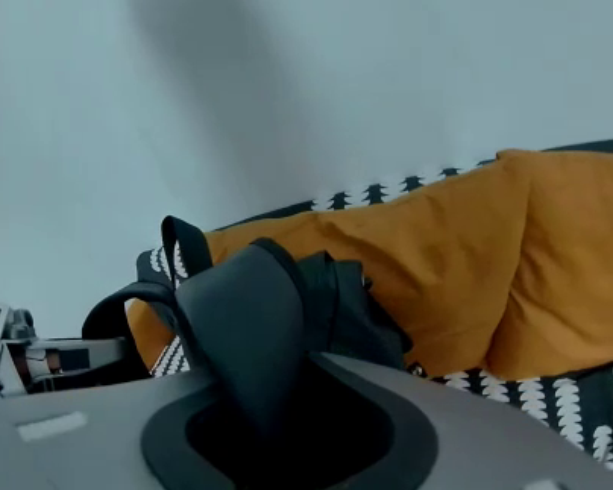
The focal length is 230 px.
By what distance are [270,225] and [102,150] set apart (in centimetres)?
54.9

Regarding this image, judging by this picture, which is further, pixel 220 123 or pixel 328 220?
pixel 220 123

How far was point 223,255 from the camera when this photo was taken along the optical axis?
1.136 ft

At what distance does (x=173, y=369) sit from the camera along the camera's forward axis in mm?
652

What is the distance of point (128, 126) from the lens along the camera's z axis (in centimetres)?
40.6

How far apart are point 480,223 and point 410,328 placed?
5.66 inches

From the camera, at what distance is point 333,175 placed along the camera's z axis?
41.7 cm

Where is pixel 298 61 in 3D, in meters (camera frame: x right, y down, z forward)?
(-0.011, -0.276, 0.291)

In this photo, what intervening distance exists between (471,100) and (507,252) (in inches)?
9.49

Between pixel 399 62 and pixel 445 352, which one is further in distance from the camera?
pixel 445 352

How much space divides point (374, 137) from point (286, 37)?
0.679 feet

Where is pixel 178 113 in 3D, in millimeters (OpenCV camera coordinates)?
(-248, -259, 376)

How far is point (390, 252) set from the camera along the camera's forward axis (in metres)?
0.241

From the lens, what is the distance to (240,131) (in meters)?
0.388

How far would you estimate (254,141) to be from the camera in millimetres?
399

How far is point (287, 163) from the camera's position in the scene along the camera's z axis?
41.8cm

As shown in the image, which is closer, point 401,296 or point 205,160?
point 401,296
